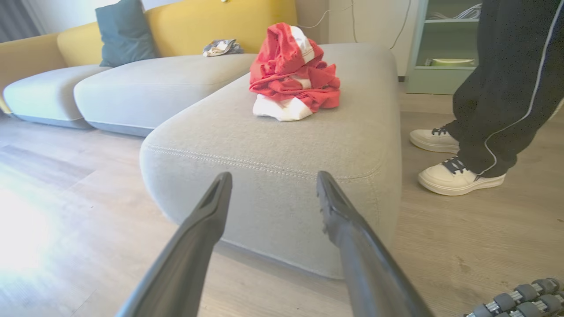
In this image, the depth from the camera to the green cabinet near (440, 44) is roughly 1365 mm.
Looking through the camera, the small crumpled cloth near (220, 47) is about 1117 mm away.
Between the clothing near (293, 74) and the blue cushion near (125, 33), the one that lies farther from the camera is the blue cushion.
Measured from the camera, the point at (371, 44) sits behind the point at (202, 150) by 617 mm.
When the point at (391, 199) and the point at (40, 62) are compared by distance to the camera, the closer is the point at (391, 199).
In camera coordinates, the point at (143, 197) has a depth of 826 mm.
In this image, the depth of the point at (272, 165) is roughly 354 mm.
